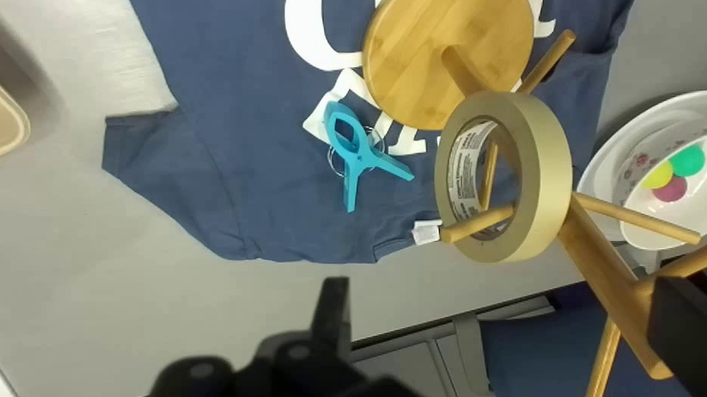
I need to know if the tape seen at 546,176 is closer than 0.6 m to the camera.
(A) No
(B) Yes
B
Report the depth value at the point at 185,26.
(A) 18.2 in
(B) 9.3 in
A
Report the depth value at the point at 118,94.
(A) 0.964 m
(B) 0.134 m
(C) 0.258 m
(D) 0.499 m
D
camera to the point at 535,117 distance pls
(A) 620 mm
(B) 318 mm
B
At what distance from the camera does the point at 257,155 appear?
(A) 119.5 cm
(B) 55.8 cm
B
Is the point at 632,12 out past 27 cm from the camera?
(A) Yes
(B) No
A
